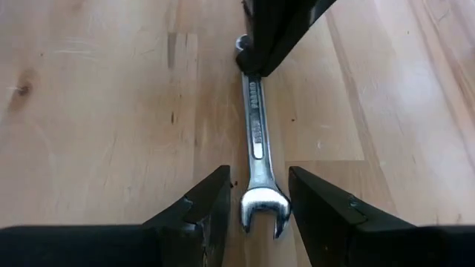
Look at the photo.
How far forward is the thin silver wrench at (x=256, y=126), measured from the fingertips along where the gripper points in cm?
The forward offset of the thin silver wrench at (x=256, y=126) from the gripper's fingertips along the approach axis is 1.9cm.
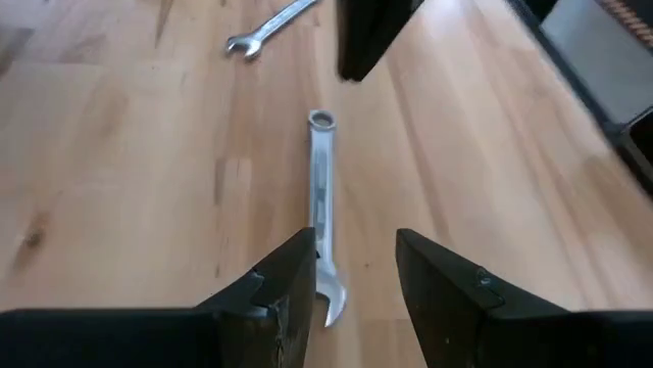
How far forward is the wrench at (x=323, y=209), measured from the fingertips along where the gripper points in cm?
The forward offset of the wrench at (x=323, y=209) from the gripper's fingertips along the approach axis is 4.7cm.
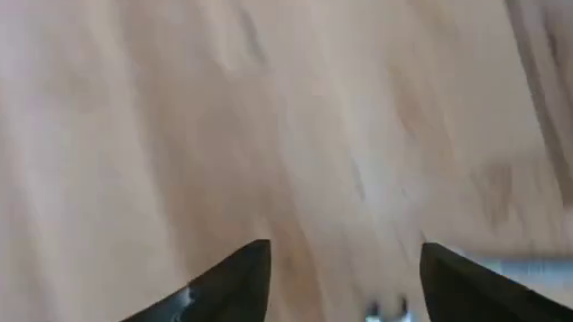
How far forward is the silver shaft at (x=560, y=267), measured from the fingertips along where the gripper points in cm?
The forward offset of the silver shaft at (x=560, y=267) from the gripper's fingertips along the approach axis is 4.3cm.
